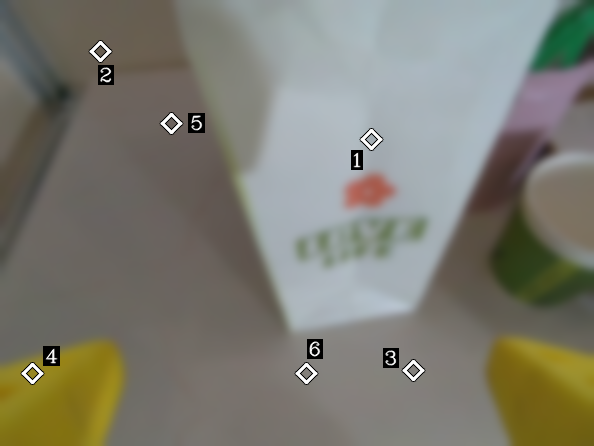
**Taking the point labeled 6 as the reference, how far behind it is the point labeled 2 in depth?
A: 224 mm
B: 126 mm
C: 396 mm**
A

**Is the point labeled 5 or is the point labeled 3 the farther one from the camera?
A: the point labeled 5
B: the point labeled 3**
A

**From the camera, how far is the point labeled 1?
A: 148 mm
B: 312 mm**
A

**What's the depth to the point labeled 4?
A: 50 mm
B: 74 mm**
B

